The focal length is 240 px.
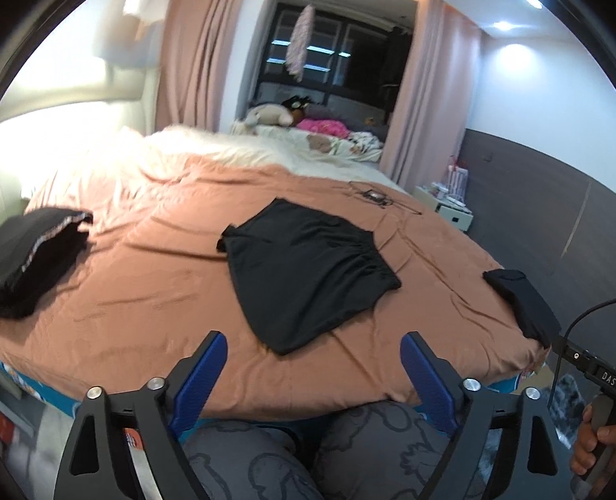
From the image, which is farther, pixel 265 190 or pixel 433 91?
pixel 433 91

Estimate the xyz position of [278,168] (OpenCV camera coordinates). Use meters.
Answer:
(-0.133, -0.363, 1.039)

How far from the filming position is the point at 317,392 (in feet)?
0.84

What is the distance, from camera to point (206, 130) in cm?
144.3

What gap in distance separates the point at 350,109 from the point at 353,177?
1.51 meters

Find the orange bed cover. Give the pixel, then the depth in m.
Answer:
[152,308], 0.314 m

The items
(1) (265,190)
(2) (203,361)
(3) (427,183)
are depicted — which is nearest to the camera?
(2) (203,361)

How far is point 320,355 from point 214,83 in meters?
1.62

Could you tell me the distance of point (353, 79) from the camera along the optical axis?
2095 mm

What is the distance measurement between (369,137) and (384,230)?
1415 mm

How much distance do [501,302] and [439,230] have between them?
1.330 feet

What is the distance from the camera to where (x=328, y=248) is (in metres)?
0.54

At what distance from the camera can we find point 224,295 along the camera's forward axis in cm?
37.8

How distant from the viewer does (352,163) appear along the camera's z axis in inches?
60.77

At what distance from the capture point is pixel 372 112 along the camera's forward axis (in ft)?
7.61

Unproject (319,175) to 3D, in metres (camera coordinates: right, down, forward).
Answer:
(0.055, -0.375, 1.183)

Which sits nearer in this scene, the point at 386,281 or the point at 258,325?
the point at 258,325

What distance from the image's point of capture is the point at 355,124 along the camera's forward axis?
1871mm
